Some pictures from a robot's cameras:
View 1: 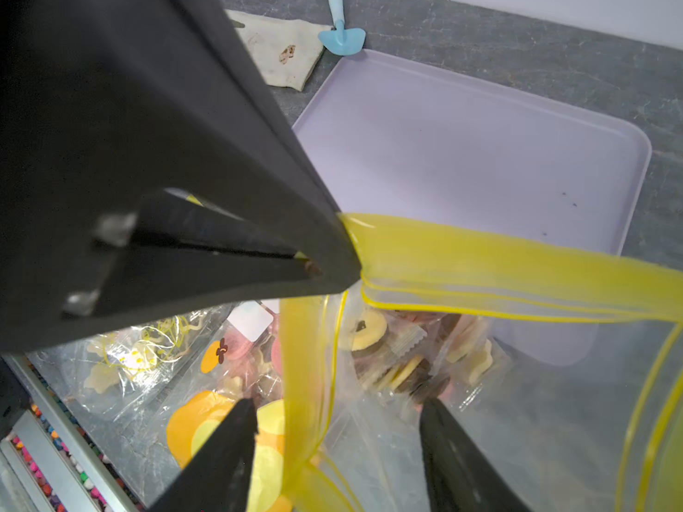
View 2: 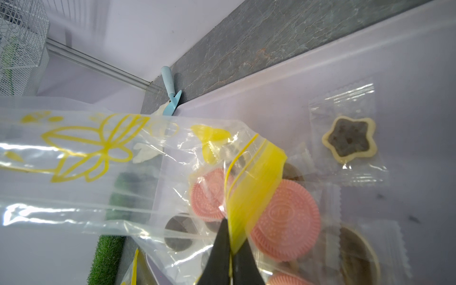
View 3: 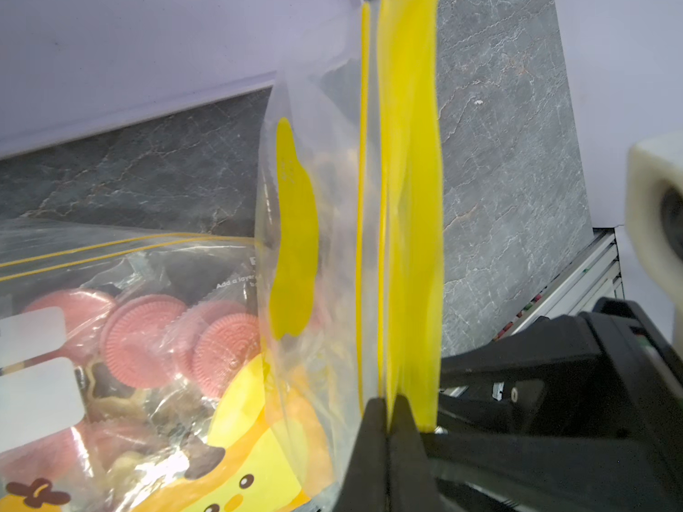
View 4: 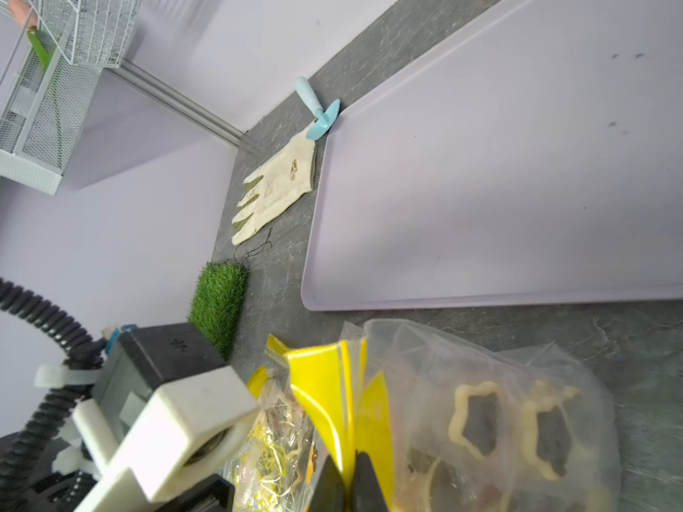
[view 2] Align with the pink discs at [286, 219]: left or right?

Right.

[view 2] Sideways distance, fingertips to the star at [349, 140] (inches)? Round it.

3 in right.

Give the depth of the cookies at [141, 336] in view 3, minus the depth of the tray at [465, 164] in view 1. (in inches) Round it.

-8 in.

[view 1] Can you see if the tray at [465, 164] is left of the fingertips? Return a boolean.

False

